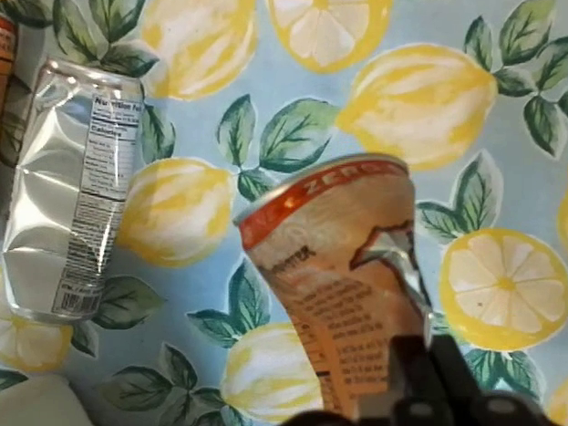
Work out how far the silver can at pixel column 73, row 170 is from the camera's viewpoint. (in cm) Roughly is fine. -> 39
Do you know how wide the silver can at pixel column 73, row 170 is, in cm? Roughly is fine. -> 6
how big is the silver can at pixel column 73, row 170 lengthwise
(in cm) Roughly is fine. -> 15
